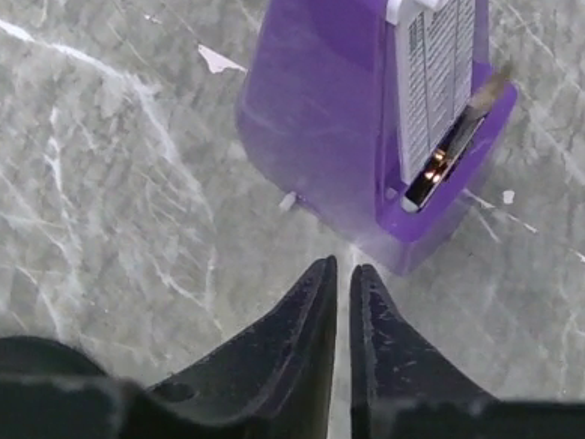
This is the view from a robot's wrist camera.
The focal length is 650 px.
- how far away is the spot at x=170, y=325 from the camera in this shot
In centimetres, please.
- 32.1 centimetres
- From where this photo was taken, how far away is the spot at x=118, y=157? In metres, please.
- 0.333 metres
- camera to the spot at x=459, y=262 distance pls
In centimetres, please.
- 31.0 centimetres
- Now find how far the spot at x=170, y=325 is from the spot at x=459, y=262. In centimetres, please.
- 14.2 centimetres
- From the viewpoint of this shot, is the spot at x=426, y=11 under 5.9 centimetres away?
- No
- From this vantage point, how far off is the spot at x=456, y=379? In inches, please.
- 3.3 inches
